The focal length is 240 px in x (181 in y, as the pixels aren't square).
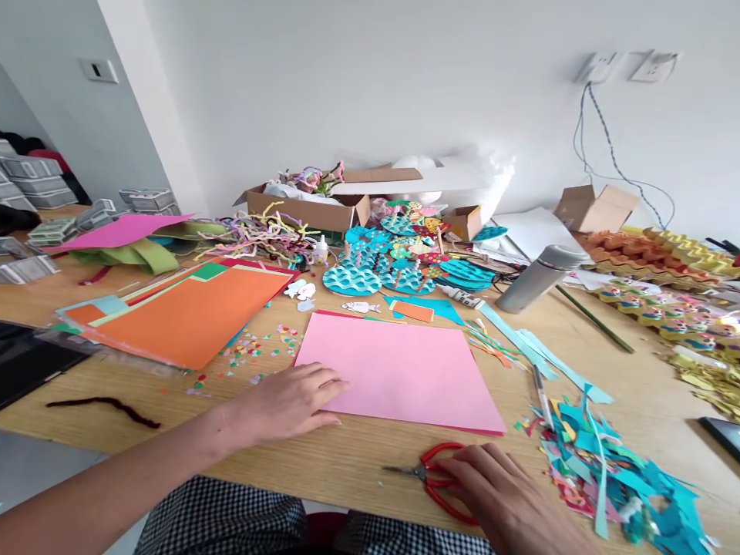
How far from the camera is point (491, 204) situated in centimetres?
102.8

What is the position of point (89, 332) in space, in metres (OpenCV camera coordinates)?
(-0.415, 0.109, 0.309)

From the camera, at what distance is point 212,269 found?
54.0cm

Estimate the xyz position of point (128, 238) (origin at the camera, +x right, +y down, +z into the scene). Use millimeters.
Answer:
(-494, -106, 436)

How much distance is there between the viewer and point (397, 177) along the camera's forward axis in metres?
0.861

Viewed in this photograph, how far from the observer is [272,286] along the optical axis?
51.2 centimetres

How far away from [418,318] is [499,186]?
0.822 meters

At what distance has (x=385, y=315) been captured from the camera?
1.667 feet

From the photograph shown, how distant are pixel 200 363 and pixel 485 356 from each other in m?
0.466

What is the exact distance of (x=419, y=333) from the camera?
475 millimetres

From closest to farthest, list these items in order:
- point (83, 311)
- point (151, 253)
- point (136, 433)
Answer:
point (136, 433) → point (83, 311) → point (151, 253)

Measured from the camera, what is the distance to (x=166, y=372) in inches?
12.39

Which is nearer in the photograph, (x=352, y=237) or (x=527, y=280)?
(x=527, y=280)

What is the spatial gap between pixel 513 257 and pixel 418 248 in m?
0.395

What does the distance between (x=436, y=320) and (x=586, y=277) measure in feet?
2.055

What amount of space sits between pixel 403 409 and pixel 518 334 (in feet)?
1.087

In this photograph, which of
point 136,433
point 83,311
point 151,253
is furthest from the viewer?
point 151,253

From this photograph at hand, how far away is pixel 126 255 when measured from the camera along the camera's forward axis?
43.7 centimetres

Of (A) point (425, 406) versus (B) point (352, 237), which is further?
(B) point (352, 237)

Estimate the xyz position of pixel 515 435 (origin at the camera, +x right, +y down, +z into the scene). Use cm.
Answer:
(18.6, 27.2, 34.0)

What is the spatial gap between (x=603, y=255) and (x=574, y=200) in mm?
351

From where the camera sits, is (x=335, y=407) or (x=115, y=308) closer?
(x=335, y=407)

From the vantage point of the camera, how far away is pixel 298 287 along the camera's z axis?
53.0 centimetres
